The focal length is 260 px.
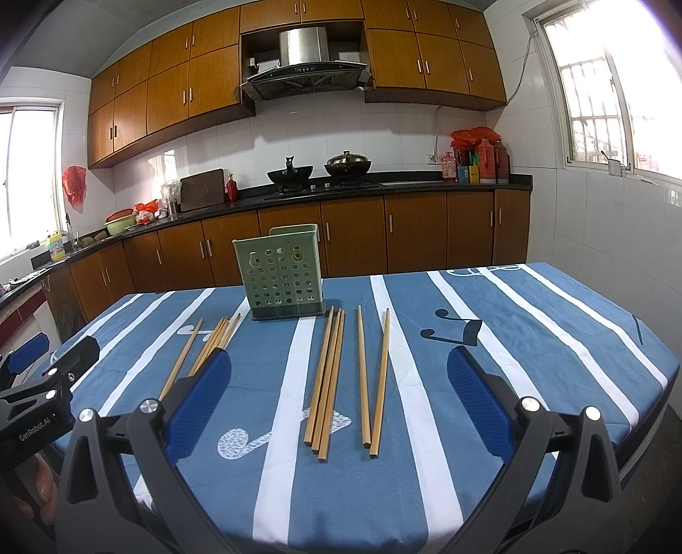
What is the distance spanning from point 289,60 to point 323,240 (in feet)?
4.416

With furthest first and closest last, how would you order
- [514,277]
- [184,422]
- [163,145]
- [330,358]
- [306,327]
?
[163,145] → [514,277] → [306,327] → [330,358] → [184,422]

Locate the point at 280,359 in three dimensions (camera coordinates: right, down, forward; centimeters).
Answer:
(-7.9, 10.9, 32.9)

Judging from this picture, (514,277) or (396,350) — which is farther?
(514,277)

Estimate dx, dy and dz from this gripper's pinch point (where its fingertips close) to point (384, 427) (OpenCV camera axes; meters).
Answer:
(0.041, 0.105, 0.088)

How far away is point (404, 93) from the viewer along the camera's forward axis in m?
1.541

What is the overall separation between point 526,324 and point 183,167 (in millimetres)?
2440

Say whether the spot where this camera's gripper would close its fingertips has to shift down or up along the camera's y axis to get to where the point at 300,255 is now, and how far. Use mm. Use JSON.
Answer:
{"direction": "up", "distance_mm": 71}

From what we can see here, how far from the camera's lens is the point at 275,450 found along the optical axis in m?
0.198

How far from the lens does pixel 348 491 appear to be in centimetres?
15.6

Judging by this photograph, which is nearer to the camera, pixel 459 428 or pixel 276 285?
pixel 459 428

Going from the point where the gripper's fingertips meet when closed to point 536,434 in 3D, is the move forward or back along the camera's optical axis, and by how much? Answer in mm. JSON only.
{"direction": "back", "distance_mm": 80}

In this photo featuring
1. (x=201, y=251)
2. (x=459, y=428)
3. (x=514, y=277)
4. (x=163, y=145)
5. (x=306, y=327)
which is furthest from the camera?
(x=163, y=145)

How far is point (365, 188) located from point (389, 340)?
4.352 ft

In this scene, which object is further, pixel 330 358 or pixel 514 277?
pixel 514 277

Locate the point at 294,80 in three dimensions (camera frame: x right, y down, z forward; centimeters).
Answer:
(-31.0, -134.7, 139.4)

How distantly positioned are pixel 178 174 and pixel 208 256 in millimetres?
983

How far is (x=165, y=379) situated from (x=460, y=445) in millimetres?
365

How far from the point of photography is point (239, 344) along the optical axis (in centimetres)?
36.7

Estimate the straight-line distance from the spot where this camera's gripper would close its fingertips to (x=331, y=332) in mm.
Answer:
259

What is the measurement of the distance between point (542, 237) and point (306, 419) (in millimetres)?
1989

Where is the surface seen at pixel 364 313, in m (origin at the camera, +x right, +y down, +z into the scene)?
(0.040, 0.059, 0.428)

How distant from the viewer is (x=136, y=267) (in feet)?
4.980

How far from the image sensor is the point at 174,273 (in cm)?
155.9

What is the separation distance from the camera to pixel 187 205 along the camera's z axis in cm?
186.7

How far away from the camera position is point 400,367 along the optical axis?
0.976ft

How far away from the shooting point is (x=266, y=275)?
1.331ft
